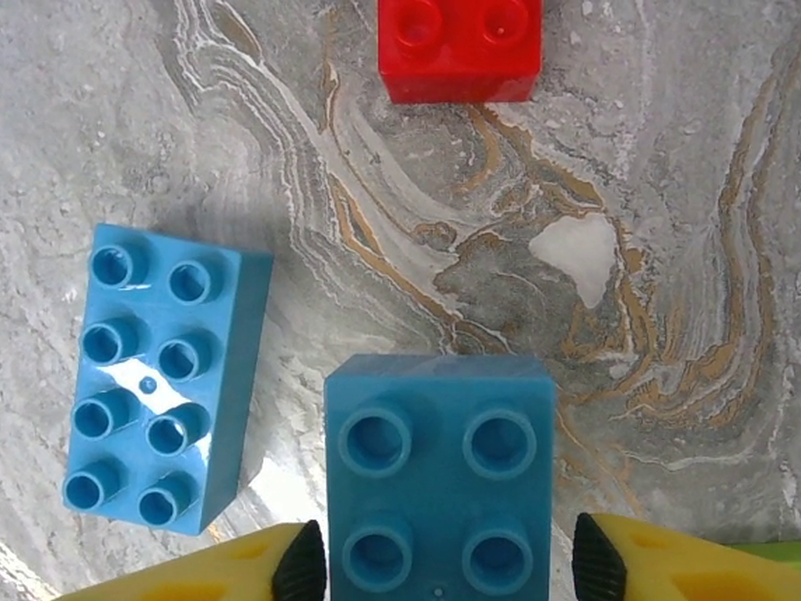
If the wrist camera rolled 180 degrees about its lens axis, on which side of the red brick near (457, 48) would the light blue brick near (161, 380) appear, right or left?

right

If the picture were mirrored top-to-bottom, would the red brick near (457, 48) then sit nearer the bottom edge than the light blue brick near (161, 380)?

yes

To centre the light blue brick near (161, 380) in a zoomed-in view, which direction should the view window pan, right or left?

left

